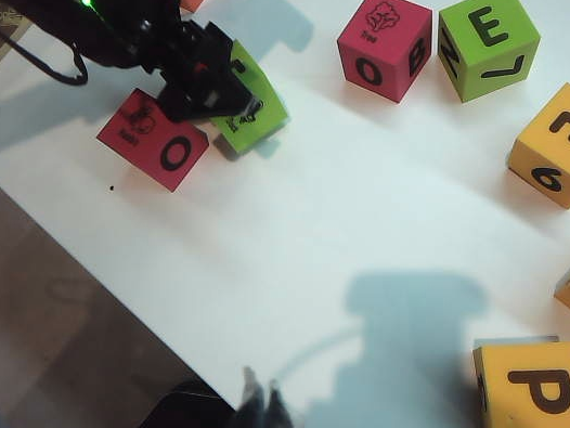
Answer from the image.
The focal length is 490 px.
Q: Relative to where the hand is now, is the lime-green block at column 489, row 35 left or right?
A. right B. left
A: A
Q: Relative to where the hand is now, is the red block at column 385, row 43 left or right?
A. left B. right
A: B
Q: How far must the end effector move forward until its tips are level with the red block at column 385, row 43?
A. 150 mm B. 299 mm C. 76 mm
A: B
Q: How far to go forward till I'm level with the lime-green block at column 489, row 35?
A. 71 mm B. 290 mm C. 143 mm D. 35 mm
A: B
